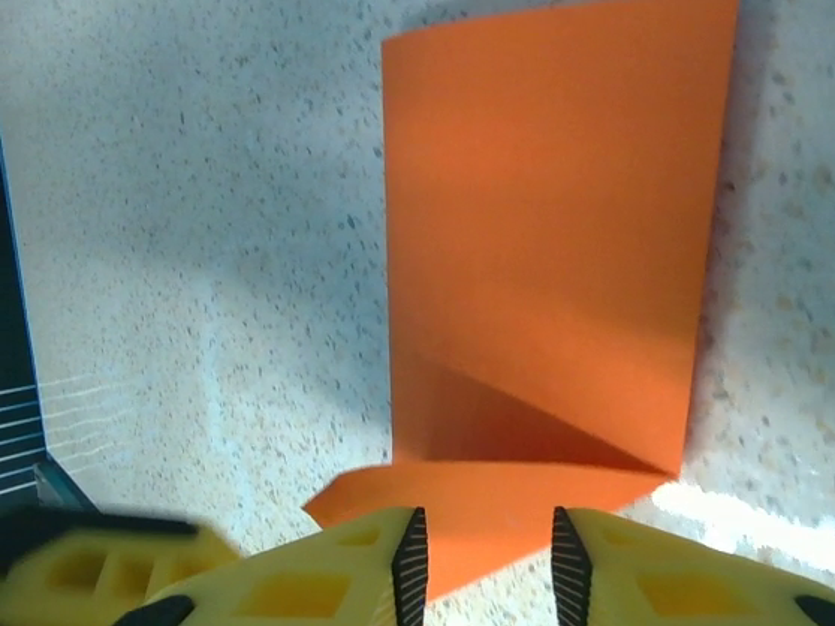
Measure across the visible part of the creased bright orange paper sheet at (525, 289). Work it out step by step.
Physical size ≈ 15.2 cm
Edge pixels: (478, 577), (572, 6)
Apparent size = √((572 - 478)² + (577 - 6)²) = 579 px
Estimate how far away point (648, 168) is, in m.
0.123
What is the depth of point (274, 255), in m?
0.234
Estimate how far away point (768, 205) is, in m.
0.111
